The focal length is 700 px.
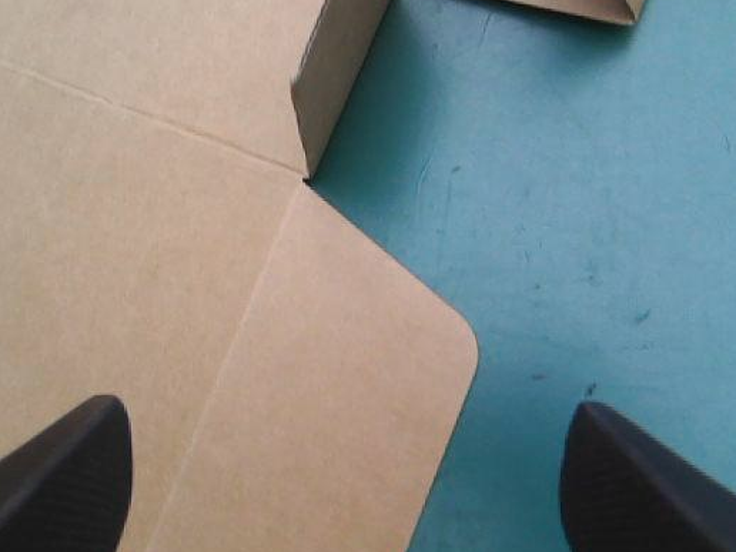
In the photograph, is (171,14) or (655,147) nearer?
(655,147)

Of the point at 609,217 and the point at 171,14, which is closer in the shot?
the point at 609,217

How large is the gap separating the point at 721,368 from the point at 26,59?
1.132ft

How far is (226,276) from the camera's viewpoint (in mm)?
311

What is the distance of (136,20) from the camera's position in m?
0.342

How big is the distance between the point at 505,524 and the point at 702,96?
18.0 centimetres

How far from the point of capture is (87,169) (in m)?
0.335

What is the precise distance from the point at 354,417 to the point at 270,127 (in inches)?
5.27

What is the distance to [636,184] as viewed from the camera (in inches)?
10.96

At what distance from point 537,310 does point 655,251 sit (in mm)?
49

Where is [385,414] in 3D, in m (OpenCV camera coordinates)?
(0.007, 0.056, 0.286)

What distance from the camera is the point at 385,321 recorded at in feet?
0.958

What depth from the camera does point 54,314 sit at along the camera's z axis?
0.326 m

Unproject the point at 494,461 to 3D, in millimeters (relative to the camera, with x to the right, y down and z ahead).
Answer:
(48, 71, 275)

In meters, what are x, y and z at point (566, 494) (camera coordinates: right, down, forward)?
(0.033, 0.037, 0.121)

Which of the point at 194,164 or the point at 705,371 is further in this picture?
the point at 194,164

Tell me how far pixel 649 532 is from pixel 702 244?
20.2 centimetres

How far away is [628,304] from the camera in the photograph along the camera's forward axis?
0.894 feet

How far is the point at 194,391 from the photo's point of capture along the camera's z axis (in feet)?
1.004

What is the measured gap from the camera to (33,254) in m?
0.334

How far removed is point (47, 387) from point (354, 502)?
0.152 metres
